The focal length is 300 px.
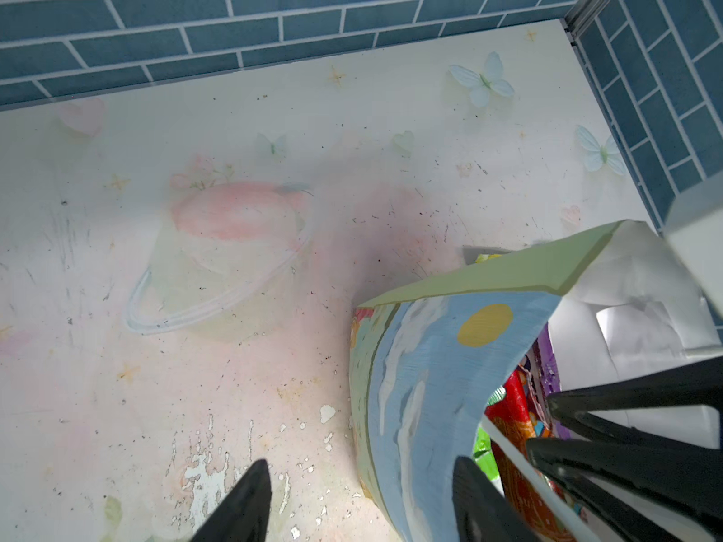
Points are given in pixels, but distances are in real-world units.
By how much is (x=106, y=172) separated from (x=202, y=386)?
10.86 inches

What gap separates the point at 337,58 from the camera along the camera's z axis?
485mm

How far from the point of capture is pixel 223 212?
15.69 inches

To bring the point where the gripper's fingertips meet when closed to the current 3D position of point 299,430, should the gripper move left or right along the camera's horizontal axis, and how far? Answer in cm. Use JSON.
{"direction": "left", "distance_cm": 7.4}

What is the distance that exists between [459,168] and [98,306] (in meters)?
0.510

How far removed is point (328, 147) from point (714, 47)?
582 mm

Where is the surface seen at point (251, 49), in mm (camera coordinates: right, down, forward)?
(-154, -291, 447)

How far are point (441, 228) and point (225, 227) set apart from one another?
0.297m

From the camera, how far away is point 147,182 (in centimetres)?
39.0

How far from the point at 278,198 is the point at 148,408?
0.918 ft

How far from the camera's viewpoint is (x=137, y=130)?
40.3 centimetres

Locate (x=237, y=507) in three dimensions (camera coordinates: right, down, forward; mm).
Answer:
(-28, 50, 66)

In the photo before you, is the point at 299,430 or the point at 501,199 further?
the point at 501,199

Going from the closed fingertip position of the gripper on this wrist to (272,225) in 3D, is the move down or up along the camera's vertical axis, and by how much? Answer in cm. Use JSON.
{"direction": "up", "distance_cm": 11.1}

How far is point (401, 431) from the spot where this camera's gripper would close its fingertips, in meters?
0.085

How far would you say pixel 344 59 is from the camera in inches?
19.17

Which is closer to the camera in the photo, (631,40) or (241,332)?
(241,332)

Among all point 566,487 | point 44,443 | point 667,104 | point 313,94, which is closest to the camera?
point 566,487

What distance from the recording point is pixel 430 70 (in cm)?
51.3

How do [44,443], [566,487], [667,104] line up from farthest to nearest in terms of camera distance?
[667,104] → [44,443] → [566,487]

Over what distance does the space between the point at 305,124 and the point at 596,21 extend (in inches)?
22.72

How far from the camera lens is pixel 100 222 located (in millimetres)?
370

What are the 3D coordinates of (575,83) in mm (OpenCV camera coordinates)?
(389, -317, 572)

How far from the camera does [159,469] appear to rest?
323 millimetres

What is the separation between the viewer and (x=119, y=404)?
331 millimetres

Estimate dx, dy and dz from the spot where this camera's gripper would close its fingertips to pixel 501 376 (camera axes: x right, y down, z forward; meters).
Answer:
(0.056, -0.017, 0.026)

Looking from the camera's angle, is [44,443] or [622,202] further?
[622,202]
